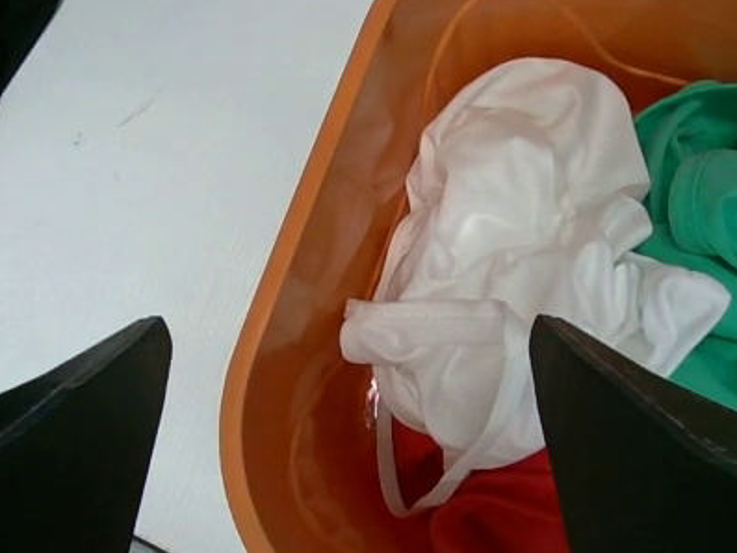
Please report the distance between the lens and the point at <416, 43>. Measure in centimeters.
approx. 28.7 centimetres
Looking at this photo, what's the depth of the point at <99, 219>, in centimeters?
approx. 45.4 centimetres
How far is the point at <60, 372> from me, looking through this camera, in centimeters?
approx. 11.1 centimetres
